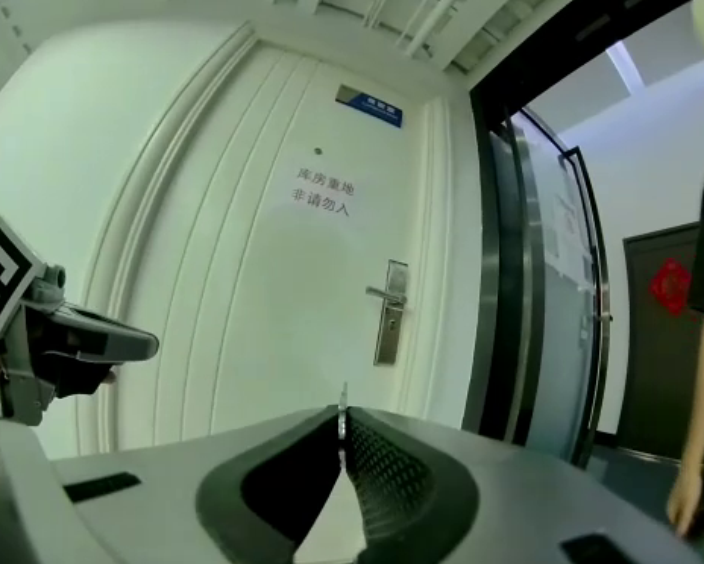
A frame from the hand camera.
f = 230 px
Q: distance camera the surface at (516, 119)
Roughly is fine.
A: Depth: 95 centimetres.
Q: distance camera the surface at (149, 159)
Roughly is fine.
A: Depth: 49 centimetres.
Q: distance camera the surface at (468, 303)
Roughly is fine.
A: Depth: 79 centimetres.
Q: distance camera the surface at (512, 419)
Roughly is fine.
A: Depth: 60 centimetres.
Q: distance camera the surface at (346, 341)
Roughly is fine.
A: Depth: 66 centimetres.
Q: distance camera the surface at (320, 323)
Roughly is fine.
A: Depth: 64 centimetres.
